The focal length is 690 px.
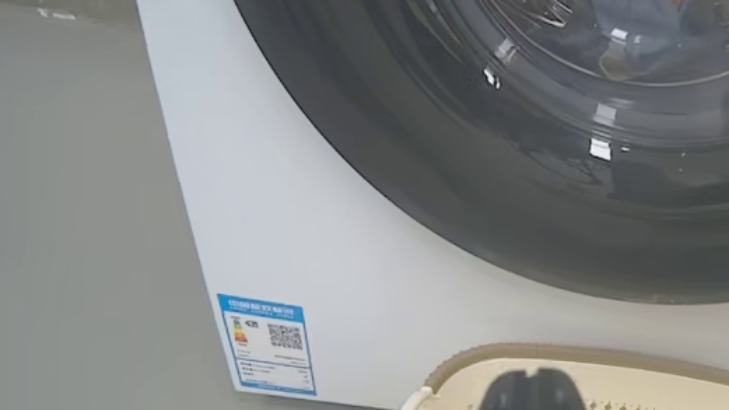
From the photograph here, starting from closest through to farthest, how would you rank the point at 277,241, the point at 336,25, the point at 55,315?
the point at 336,25
the point at 277,241
the point at 55,315

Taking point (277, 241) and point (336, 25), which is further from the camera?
point (277, 241)

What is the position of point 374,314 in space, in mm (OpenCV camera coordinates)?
(9, 83, 519)

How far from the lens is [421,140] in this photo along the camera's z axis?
39.1 cm

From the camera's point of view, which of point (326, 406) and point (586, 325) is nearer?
point (586, 325)

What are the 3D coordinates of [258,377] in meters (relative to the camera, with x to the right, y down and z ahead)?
(-0.085, 0.146, 0.598)

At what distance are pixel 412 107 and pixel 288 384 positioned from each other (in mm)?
306

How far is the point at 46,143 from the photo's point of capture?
36.70 inches

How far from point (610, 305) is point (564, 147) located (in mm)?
144

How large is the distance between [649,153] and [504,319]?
17.7 cm

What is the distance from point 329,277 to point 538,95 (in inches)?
8.20

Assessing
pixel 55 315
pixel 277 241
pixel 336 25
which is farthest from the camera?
pixel 55 315

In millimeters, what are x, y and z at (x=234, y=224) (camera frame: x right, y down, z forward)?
(-85, 15, 506)

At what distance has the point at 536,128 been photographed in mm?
381

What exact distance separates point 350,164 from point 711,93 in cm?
21.8

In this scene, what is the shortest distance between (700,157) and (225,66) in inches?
11.13

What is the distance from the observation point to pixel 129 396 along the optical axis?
25.24 inches

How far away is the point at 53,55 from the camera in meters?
1.085

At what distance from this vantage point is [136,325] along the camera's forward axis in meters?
0.714

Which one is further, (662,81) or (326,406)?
(326,406)

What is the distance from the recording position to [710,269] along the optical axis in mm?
357

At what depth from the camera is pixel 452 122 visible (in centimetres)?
38.4

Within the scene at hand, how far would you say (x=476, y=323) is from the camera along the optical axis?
0.499m
